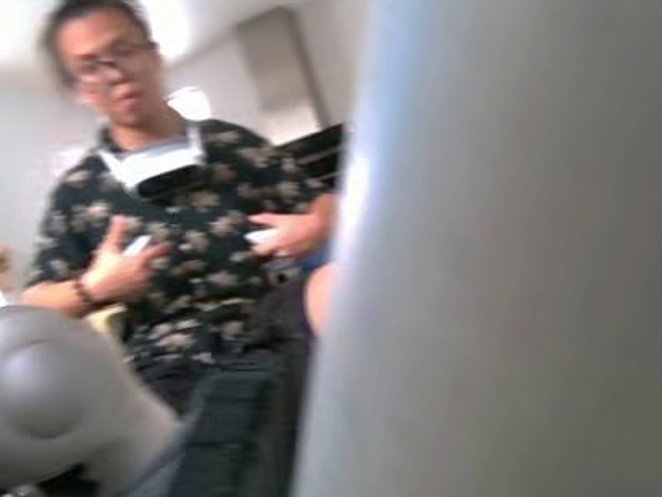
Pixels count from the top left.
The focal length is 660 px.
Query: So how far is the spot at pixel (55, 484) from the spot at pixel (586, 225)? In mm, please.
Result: Around 301 millimeters.
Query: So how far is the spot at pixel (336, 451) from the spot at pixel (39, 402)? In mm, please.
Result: Around 241 millimeters.
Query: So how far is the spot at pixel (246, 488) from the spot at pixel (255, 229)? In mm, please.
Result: Around 1082 millimeters.
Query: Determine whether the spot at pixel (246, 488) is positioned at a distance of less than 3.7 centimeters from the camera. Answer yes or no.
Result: No.
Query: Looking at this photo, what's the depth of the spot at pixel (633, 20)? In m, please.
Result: It's roughly 0.043 meters from the lens.
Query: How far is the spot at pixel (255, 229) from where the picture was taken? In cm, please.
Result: Looks like 113.8 centimeters.
